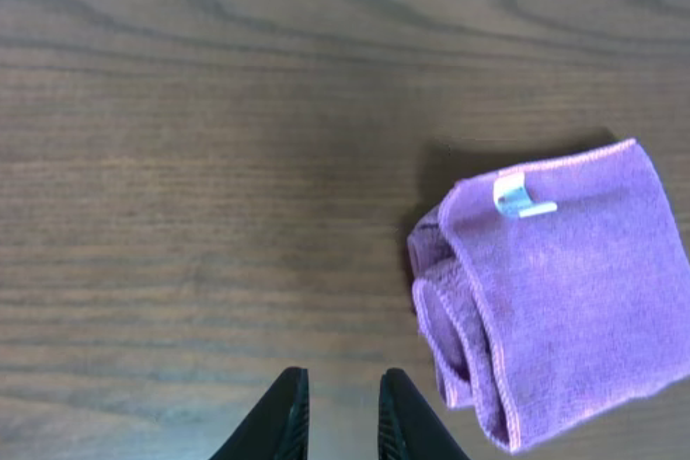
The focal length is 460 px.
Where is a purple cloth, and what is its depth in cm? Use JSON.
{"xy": [564, 327], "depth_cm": 21.6}
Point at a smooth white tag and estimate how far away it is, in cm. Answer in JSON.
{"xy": [513, 202], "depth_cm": 23.1}
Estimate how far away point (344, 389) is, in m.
0.235
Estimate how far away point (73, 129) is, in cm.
25.0
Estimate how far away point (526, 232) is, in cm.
22.0
